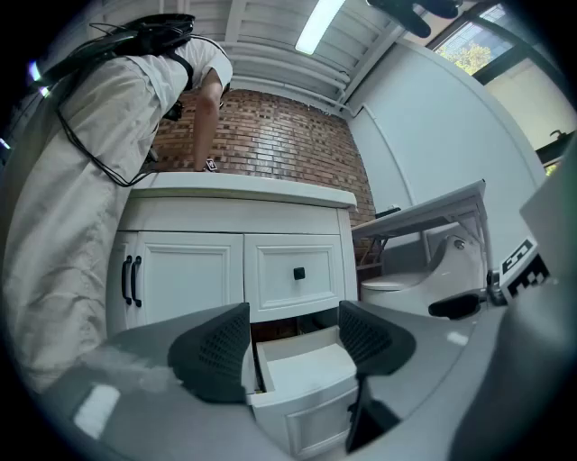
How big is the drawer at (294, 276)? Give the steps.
True size ≈ 21.6 cm
Edges: (294, 235), (294, 316)
Size in the image = 316 - 235 = 81 px
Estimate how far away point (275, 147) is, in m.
0.953
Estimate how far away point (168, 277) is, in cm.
25.1
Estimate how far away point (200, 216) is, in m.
0.305
